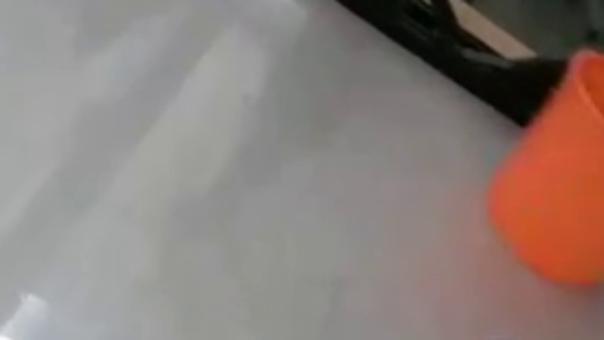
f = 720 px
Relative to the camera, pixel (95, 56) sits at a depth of 17.5 inches.
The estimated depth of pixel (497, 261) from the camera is 20.1 inches.
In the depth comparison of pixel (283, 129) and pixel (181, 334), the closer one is pixel (181, 334).
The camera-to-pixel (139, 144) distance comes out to 16.1 inches.
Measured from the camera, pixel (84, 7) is 18.5 inches away.
